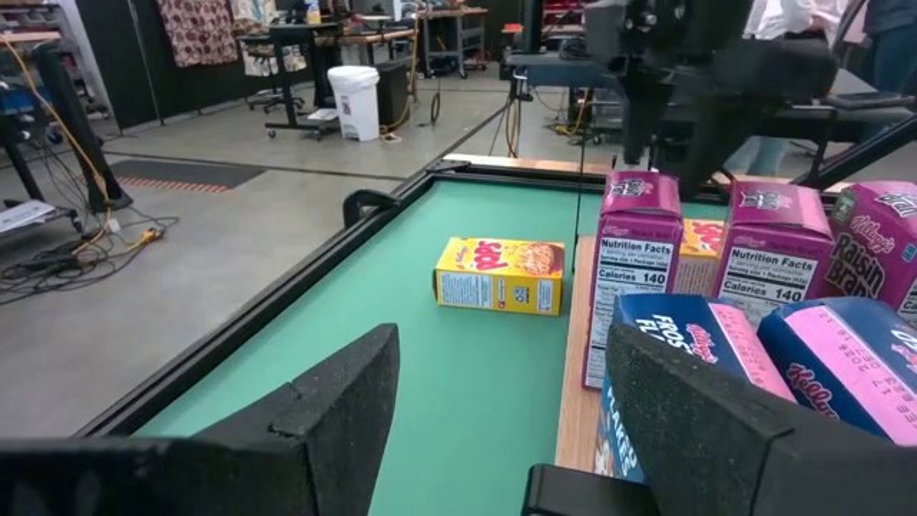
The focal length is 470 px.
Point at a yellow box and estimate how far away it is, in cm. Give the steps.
Position in the image: (495, 274)
Opposite edges: (435, 271), (562, 279)
Size in the image = √((562 - 435)² + (279 - 271)²) = 127 px
True size ≈ 11.9 cm
Depth = focal length · true size / size in the image = 470 · 11.9 / 127 = 44.0 cm
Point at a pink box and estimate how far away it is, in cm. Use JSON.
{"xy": [778, 241], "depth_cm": 21.0}
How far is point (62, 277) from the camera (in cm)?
194.7
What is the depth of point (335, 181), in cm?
273.8
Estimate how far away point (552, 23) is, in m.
1.016
